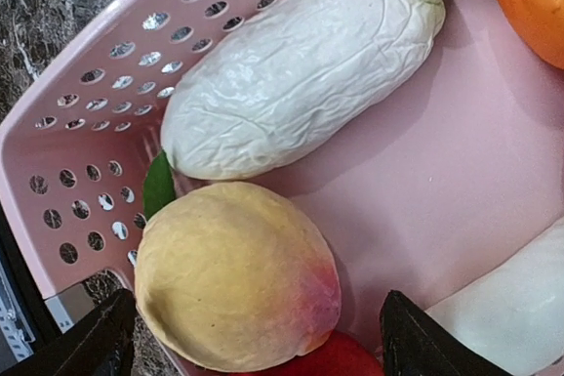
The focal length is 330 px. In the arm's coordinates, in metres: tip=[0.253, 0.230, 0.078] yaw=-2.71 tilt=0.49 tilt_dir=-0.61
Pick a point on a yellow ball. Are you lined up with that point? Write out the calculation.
Yellow ball: at (237, 273)
Spot straight below the gripper: (258, 312)
Error right in the image ≈ -0.006 m
Error up in the image ≈ 0.014 m
Image right, in the arm's axes = (cos(yaw), sin(yaw)) = (cos(-2.71), sin(-2.71)) = (-0.908, -0.418)
Image up, in the arm's axes = (-sin(yaw), cos(yaw)) = (0.418, -0.908)
Move = error right * image right + error up * image up = -0.006 * (-0.908, -0.418) + 0.014 * (0.418, -0.908) = (0.011, -0.010) m
Target = tip + move = (0.253, 0.230) + (0.011, -0.010) = (0.264, 0.220) m
Distance to move = sqrt(0.011^2 + (-0.010)^2) = 0.015 m
Lined up (within 0.02 m)? 0.015 < 0.02, so yes
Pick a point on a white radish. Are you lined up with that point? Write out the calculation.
White radish: at (296, 73)
Spot straight below the gripper: (258, 312)
Error right in the image ≈ 0.009 m
Error up in the image ≈ 0.072 m
Image right, in the arm's axes = (cos(yaw), sin(yaw)) = (cos(-2.71), sin(-2.71)) = (-0.908, -0.418)
Image up, in the arm's axes = (-sin(yaw), cos(yaw)) = (0.418, -0.908)
Move = error right * image right + error up * image up = 0.009 * (-0.908, -0.418) + 0.072 * (0.418, -0.908) = (0.022, -0.069) m
Target = tip + move = (0.253, 0.230) + (0.022, -0.069) = (0.275, 0.161) m
Distance to move = sqrt(0.022^2 + (-0.069)^2) = 0.072 m
Lined up (within 0.02 m)? 0.072 >= 0.02, so no
